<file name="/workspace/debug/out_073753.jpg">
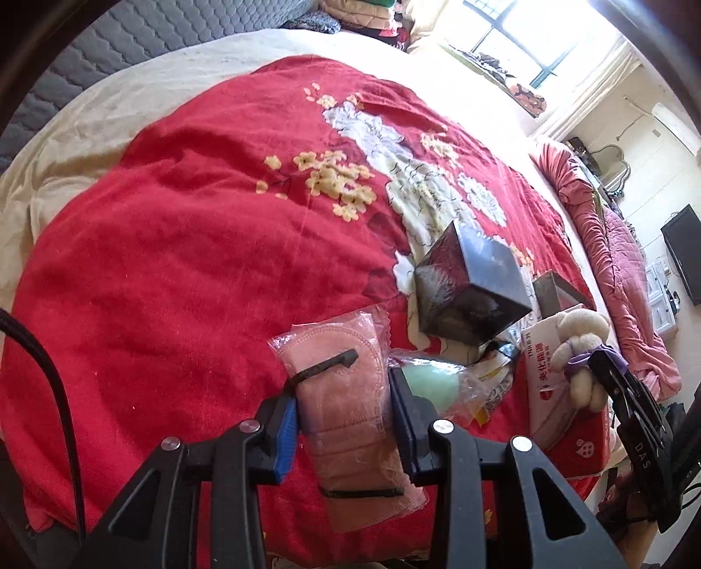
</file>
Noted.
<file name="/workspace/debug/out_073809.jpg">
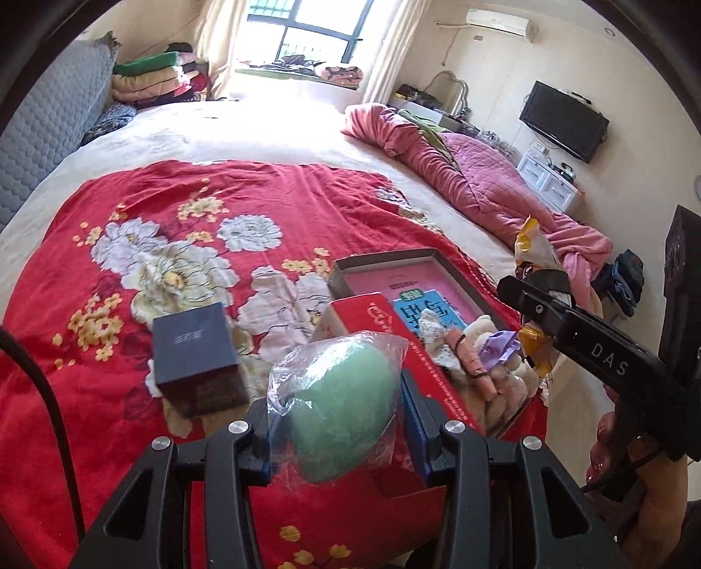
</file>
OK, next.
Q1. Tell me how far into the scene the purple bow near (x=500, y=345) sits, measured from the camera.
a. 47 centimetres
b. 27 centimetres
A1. b. 27 centimetres

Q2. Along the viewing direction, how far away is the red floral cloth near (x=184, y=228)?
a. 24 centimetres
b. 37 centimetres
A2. b. 37 centimetres

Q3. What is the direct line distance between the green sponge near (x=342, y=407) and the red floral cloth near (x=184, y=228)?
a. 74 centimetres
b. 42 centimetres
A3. b. 42 centimetres

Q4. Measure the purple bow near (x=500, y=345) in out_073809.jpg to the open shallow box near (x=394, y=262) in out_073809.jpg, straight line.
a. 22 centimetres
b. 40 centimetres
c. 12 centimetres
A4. a. 22 centimetres

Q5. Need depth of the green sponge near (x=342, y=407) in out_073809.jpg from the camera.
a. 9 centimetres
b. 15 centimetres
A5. a. 9 centimetres

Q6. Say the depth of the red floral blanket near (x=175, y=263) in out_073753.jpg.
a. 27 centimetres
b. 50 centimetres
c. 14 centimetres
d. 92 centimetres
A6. c. 14 centimetres

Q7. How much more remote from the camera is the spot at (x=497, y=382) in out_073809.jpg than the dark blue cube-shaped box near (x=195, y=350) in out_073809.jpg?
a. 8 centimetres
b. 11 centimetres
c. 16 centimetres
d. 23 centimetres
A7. a. 8 centimetres

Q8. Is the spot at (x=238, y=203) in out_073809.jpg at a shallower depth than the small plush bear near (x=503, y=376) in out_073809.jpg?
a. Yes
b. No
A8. b. No

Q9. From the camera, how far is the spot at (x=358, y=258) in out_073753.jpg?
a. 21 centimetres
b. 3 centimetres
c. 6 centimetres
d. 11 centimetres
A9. a. 21 centimetres

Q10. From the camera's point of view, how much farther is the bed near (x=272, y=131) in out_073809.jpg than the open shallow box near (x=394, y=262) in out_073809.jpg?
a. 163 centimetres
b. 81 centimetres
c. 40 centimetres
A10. c. 40 centimetres

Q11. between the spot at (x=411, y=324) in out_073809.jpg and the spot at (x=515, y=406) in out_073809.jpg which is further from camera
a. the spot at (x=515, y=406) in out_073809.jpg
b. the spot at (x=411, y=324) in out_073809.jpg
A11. b. the spot at (x=411, y=324) in out_073809.jpg

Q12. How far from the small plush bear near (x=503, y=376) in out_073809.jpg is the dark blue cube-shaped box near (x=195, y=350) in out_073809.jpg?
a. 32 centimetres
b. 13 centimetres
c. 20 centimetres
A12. a. 32 centimetres

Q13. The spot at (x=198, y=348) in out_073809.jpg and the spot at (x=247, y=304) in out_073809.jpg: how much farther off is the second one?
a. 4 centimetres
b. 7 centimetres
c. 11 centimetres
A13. c. 11 centimetres

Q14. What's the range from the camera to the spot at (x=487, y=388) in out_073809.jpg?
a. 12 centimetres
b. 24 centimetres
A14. b. 24 centimetres

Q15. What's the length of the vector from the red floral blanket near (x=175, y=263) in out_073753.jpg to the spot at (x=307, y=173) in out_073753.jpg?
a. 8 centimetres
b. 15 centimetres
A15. b. 15 centimetres

